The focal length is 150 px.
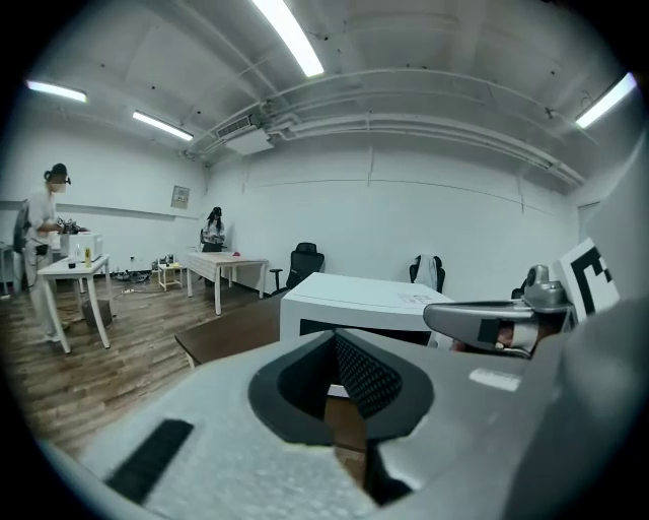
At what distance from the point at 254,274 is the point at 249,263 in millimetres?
679

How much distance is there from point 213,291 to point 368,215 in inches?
118.22

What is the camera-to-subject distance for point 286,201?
2.57 m

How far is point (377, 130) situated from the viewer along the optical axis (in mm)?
1679

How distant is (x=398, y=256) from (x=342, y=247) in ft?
2.64

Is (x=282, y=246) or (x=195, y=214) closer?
(x=282, y=246)

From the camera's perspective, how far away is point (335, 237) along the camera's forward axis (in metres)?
2.29

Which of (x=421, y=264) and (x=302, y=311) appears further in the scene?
(x=421, y=264)

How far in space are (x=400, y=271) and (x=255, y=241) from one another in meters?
2.61

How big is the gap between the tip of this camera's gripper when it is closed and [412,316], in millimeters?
226

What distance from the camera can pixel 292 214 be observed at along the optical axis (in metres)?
2.53

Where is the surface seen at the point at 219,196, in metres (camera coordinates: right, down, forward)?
(-2.767, -1.528, 3.237)

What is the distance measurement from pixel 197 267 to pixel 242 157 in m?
2.75

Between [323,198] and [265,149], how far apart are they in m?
1.65

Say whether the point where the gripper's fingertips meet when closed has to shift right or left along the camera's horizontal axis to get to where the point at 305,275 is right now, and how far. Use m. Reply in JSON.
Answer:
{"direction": "left", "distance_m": 0.339}

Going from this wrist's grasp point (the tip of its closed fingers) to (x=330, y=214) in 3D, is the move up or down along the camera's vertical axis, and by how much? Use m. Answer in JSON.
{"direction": "up", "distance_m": 0.704}

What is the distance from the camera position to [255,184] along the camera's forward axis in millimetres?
2825

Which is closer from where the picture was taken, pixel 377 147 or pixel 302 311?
pixel 302 311

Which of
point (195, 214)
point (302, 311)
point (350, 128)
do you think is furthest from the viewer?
point (195, 214)

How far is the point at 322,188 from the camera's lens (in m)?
2.34

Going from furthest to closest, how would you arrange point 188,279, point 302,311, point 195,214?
point 195,214
point 188,279
point 302,311

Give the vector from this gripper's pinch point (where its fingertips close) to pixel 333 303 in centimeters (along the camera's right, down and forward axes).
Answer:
(0.0, 3.9, 18.9)

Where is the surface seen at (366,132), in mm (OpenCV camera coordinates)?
(611, -2043, 2071)

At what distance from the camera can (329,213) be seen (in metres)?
2.31

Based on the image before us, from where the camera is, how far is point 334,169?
2268 millimetres

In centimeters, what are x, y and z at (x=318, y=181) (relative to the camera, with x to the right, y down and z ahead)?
(-17.0, -124.3, 235.8)

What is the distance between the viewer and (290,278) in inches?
84.80
